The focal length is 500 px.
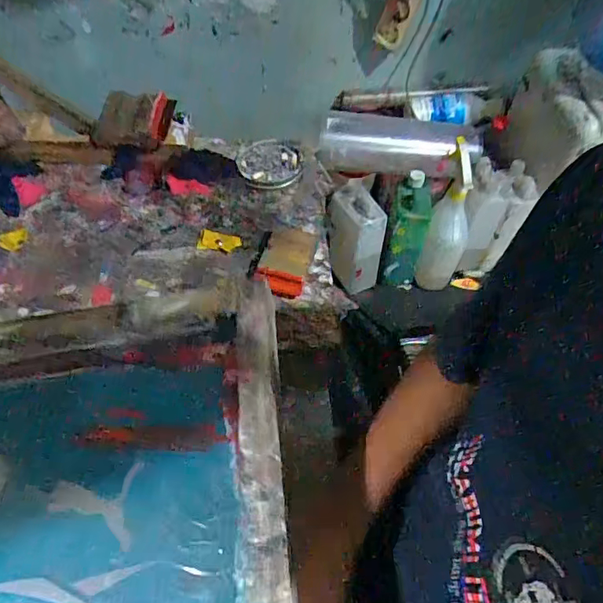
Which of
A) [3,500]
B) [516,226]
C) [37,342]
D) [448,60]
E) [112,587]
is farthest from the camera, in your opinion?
[448,60]

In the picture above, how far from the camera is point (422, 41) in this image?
101.0cm

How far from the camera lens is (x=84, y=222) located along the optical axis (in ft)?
2.193

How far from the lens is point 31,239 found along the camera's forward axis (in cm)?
64.2

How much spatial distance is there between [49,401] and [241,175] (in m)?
0.416

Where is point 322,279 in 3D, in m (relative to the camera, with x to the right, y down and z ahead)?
(0.027, -0.029, 0.644)

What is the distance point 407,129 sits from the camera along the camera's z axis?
93.6cm

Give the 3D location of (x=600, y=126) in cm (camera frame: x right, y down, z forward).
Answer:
(47.6, -28.0, 80.3)

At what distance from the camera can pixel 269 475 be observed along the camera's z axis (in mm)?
351

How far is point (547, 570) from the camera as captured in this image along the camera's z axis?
0.839 feet

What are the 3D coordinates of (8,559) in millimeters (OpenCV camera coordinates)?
(-219, 192, 376)

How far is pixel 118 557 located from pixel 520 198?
82.1 cm

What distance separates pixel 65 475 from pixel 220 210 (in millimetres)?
399

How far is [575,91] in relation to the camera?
840 millimetres

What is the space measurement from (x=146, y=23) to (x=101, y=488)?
2.752 feet

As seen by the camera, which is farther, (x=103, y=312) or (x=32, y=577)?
(x=103, y=312)

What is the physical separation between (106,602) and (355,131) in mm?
801

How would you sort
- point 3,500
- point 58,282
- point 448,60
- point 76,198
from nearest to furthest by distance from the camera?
point 3,500
point 58,282
point 76,198
point 448,60

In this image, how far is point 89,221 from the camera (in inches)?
26.32

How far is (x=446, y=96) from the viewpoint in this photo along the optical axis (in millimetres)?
1039

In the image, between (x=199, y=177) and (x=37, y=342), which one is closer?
(x=37, y=342)

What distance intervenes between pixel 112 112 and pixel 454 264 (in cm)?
63.1

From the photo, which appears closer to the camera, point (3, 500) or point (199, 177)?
point (3, 500)
